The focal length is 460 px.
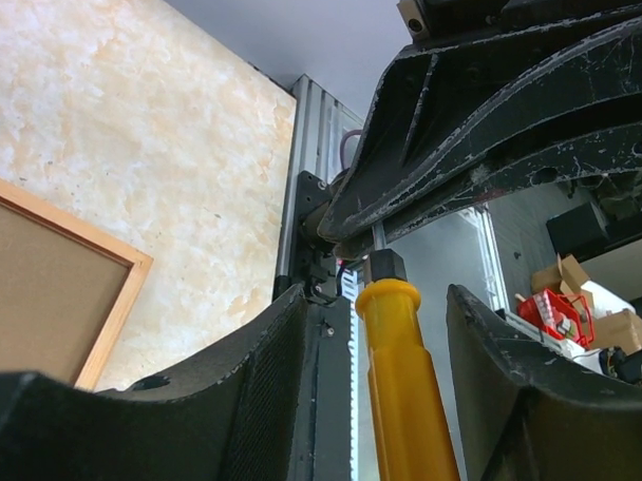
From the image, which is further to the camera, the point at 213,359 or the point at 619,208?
the point at 619,208

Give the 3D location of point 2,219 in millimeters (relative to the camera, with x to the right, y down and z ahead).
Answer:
(-243, -16, 382)

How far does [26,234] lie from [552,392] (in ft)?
1.381

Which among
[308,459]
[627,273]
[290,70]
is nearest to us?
[308,459]

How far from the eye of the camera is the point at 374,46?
732 mm

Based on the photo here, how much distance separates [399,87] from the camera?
182 mm

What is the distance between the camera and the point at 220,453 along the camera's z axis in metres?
0.065

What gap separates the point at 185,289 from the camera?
1.544 ft

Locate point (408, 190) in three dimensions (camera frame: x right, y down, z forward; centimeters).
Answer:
(3.0, -1.7, 15.5)

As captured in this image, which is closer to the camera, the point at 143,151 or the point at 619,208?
the point at 143,151

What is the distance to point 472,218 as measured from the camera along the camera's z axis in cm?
101.8

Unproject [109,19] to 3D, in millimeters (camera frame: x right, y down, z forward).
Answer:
(-240, -254, 551)

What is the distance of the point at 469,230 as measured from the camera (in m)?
0.981

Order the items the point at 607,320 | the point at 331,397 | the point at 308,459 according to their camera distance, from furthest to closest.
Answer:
the point at 607,320 → the point at 331,397 → the point at 308,459

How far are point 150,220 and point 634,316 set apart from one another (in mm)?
3438

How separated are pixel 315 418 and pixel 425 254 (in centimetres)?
40.2

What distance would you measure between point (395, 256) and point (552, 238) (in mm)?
4135

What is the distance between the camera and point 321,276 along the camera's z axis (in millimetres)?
584

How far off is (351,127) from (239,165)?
0.293 metres

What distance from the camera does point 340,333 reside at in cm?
58.1

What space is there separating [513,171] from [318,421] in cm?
41.7

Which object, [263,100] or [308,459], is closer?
[308,459]

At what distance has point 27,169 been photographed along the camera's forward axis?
420mm
